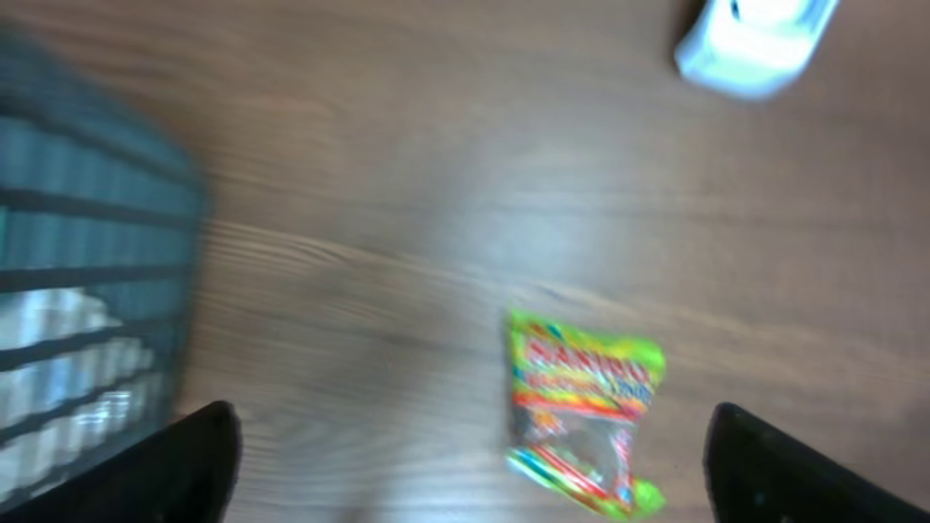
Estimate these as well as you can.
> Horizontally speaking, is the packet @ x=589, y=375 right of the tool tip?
yes
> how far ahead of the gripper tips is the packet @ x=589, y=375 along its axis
0.274 m
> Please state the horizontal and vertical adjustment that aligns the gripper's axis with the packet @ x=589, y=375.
right 0.113 m / down 0.213 m
